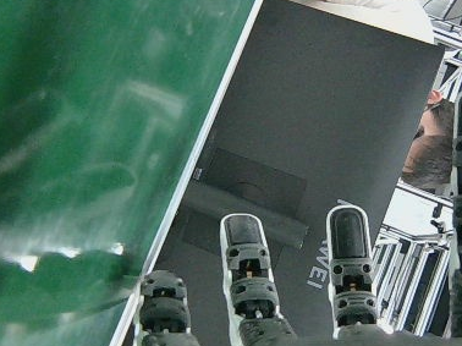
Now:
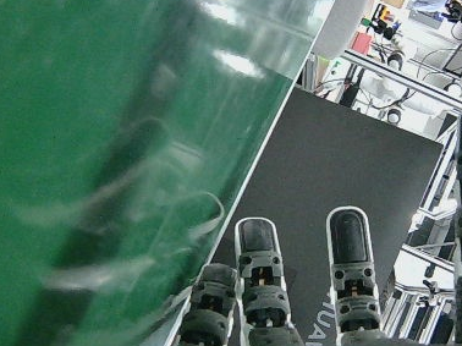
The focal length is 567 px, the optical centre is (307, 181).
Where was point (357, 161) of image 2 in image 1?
[360, 70]
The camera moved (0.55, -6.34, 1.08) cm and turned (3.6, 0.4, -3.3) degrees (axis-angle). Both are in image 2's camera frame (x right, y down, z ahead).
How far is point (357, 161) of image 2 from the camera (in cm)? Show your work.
Match in image 1: (360, 70)
Lens distortion: small
With the camera's turn undone = (360, 70) rotated by (-3.6, -0.4, 3.3) degrees = (361, 110)
Shift in y = 110 - 161 = -51 px
Pixels from centre = 110 - 181 = -71 px
Depth = (focal length * move down - pixels from centre * move ahead) / shift = (567 * (-6.34) - (-71) * 1.08) / (-51) = (-3594.78 - (-76.68)) / (-51) = -3518.1 / (-51) = 69.0 cm
